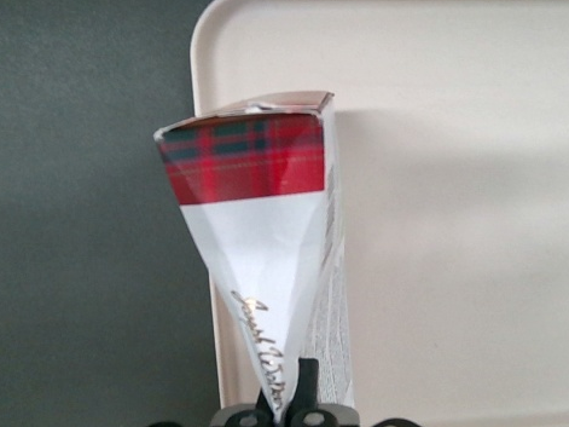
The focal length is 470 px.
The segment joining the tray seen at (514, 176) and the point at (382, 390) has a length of 15 cm.
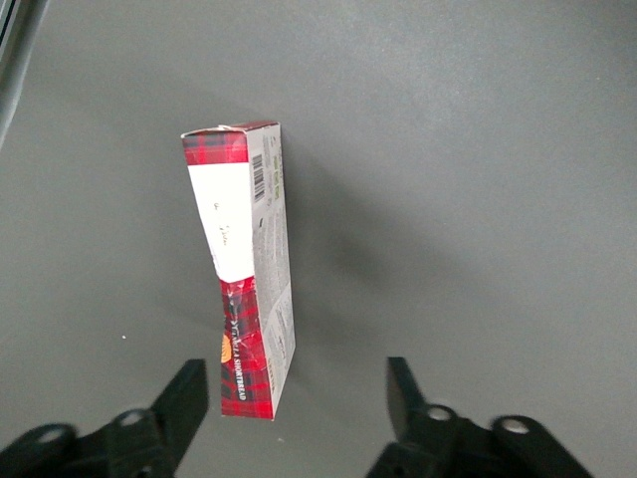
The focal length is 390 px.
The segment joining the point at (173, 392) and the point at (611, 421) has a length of 43 cm.
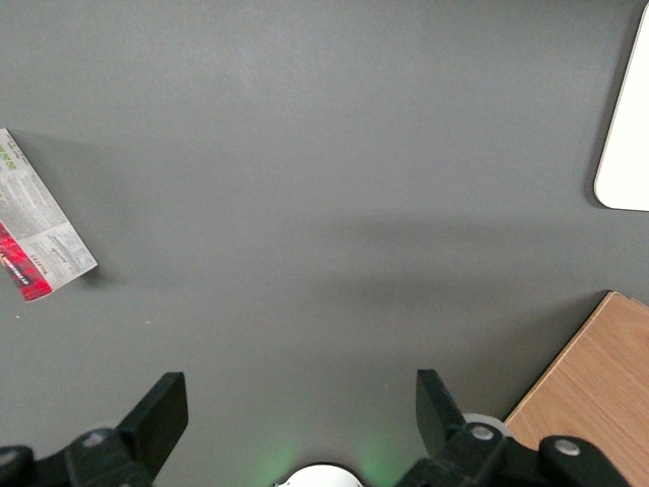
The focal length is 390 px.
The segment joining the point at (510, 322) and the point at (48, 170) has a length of 71 cm.
